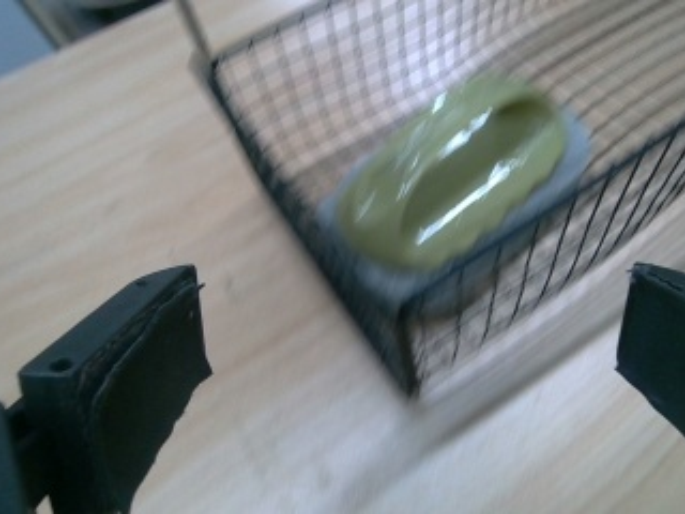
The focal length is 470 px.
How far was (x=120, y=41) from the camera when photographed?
38.3 cm

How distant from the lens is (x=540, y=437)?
16.7cm

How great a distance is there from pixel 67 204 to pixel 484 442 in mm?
267

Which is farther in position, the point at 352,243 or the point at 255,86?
the point at 255,86

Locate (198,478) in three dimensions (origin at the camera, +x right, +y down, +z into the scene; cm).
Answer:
(-5.6, 8.6, 18.2)

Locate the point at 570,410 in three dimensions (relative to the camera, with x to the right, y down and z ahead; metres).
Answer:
(0.086, 0.057, 0.170)

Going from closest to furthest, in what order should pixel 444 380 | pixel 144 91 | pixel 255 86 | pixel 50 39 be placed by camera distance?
pixel 444 380 < pixel 255 86 < pixel 144 91 < pixel 50 39

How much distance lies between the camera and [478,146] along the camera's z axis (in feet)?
0.629

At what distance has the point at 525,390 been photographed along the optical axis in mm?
177

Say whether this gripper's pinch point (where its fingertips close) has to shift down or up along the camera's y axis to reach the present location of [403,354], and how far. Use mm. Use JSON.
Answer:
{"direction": "down", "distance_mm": 21}

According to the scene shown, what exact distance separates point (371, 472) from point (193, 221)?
16.0 cm

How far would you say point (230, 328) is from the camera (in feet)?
0.709

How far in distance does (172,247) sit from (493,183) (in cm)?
16.6

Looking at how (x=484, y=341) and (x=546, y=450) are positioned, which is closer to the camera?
(x=546, y=450)

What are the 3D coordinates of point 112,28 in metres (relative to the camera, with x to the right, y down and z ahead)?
(-0.194, -0.193, 0.397)

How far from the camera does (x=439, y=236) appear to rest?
7.18 inches

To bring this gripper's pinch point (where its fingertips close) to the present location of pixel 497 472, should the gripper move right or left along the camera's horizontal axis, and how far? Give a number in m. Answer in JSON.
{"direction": "right", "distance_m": 0.042}

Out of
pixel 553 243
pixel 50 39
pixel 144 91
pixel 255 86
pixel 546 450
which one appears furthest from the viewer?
pixel 50 39

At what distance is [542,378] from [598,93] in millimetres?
170

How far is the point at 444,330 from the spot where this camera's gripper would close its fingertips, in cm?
9.2

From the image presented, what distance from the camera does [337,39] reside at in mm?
327

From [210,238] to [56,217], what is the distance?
0.106 meters

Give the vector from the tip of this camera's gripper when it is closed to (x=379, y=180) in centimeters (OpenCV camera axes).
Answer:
(0.2, -3.9, 7.7)

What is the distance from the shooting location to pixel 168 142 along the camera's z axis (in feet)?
0.984

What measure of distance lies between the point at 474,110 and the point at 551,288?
0.274 ft

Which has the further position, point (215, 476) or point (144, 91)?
point (144, 91)

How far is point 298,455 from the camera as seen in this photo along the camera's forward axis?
0.590 ft
